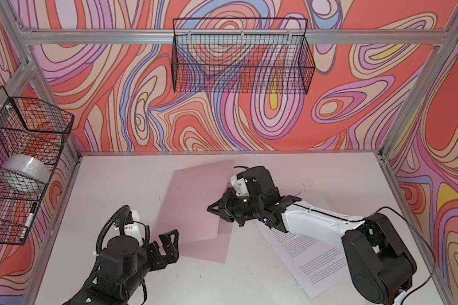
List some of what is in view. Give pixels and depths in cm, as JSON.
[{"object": "white tape roll", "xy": [20, 170], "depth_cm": 72.0}]
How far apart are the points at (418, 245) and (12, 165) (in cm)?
114.9
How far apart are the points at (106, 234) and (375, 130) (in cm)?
107.7
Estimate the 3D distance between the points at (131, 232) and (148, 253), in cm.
5.9
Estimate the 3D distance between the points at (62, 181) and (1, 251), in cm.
38.9
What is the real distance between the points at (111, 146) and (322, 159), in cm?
82.0
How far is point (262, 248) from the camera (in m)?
0.981
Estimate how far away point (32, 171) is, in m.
0.750
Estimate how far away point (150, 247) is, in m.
0.685
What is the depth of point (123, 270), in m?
0.583
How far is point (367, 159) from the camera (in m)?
1.254
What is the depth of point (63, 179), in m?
1.203
